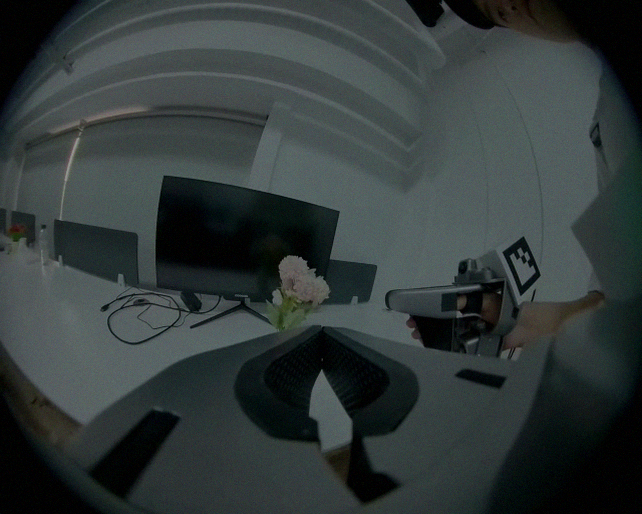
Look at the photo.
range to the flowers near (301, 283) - 262 mm
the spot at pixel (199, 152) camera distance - 607 mm
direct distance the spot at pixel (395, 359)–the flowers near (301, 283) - 214 mm
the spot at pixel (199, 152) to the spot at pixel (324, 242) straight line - 873 mm
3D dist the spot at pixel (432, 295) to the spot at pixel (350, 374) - 113 mm
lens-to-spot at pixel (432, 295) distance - 129 mm
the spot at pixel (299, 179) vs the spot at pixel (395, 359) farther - The spot at pixel (299, 179)
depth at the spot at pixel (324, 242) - 558 mm
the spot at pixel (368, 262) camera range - 923 mm
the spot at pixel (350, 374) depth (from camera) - 73 mm
